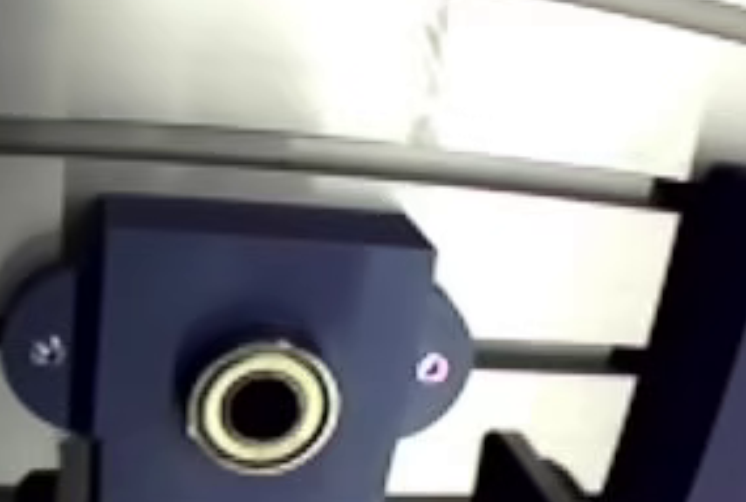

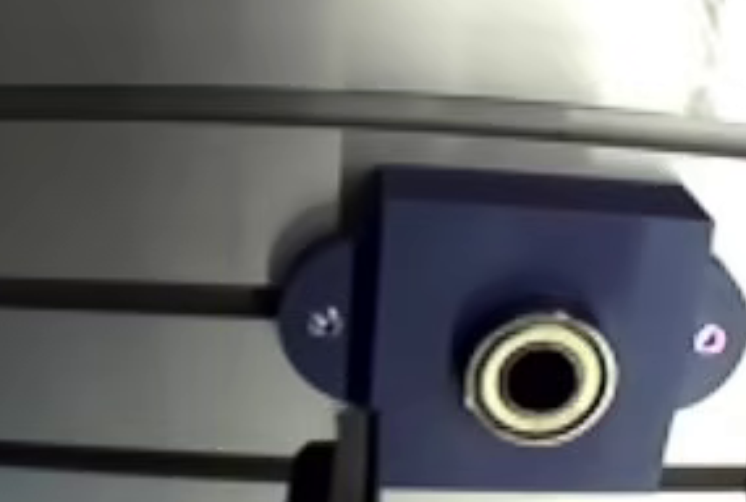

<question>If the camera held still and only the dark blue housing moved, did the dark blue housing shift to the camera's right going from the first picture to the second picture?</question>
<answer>Yes.</answer>
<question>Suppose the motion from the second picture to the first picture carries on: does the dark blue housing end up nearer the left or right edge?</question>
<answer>Left.</answer>
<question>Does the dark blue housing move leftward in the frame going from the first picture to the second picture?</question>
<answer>No.</answer>
